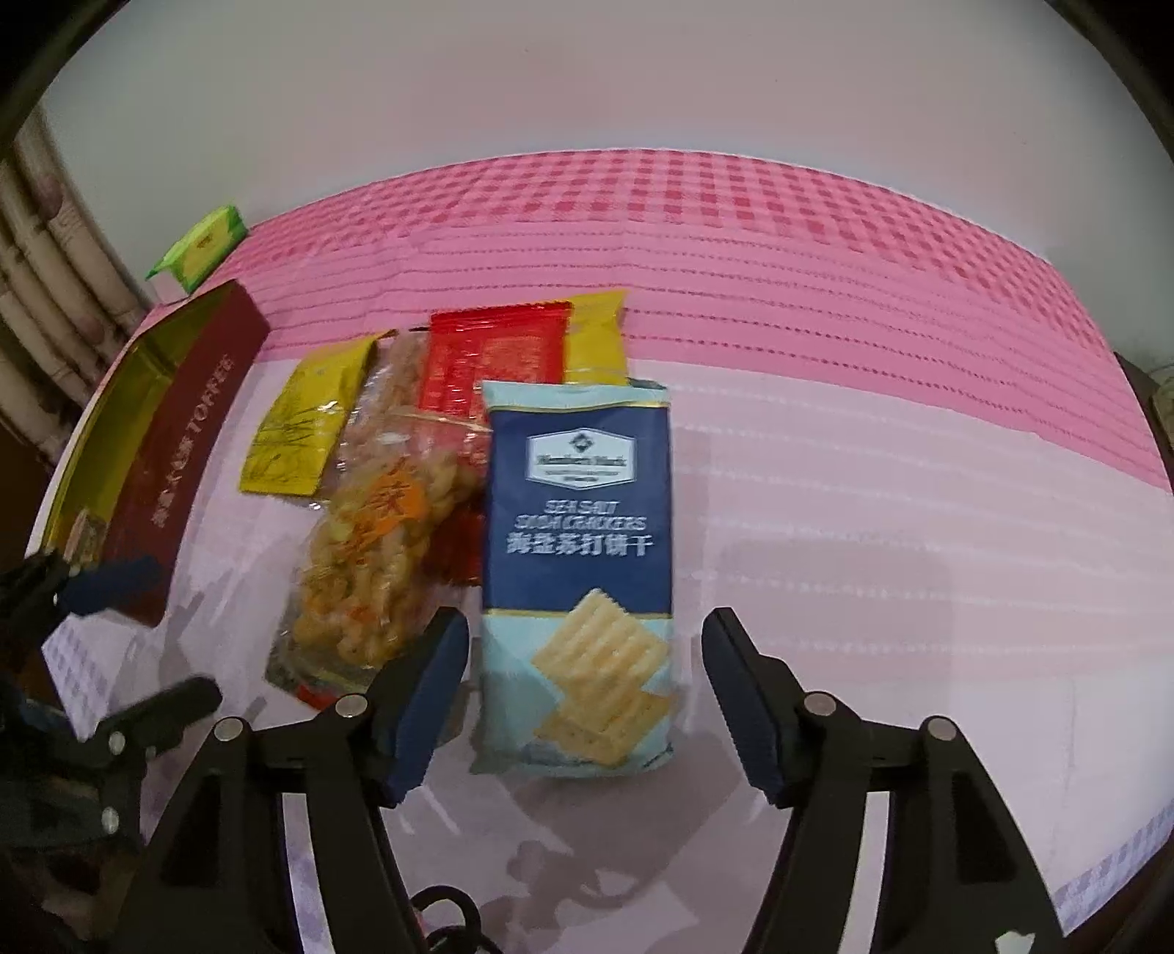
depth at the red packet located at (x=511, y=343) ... 6.5 inches.
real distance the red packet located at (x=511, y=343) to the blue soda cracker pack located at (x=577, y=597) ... 4.0 inches.
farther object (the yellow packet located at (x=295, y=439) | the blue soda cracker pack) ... The yellow packet.
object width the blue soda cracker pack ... 2.0 inches.
